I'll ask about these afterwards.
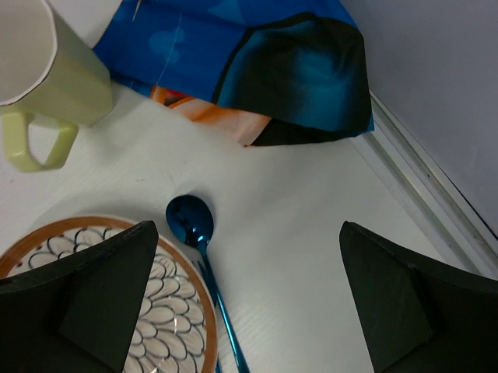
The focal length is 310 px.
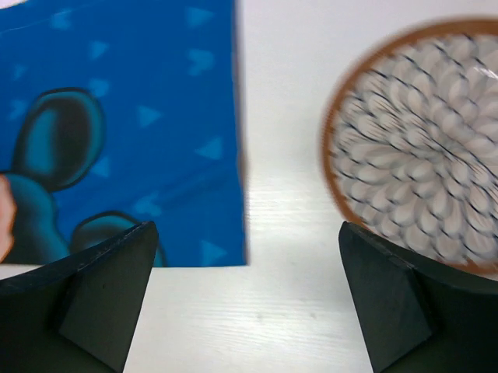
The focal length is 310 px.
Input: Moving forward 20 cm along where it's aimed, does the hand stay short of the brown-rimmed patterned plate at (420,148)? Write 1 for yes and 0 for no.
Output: 0
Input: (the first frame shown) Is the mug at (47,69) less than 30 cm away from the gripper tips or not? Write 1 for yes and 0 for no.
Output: 1
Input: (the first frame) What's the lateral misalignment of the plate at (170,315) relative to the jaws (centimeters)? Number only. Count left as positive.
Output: +7.1
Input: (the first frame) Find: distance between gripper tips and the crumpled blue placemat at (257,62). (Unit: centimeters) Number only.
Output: 16.8
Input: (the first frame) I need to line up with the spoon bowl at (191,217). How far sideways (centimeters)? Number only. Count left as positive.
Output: +4.9
